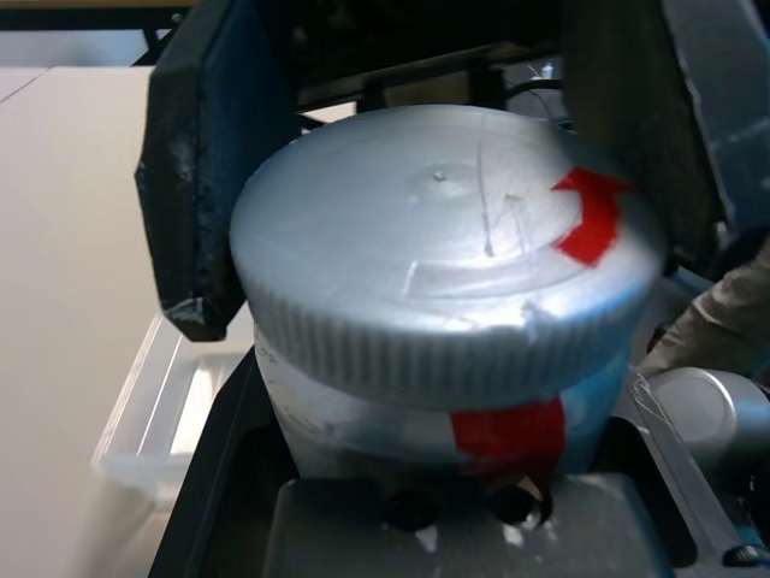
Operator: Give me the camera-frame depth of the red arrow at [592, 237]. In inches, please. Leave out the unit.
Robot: 2.5
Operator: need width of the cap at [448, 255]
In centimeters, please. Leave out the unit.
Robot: 5.9
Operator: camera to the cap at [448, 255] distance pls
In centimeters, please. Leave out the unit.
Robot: 6.3
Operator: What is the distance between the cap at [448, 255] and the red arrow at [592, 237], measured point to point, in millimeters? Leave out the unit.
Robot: 20
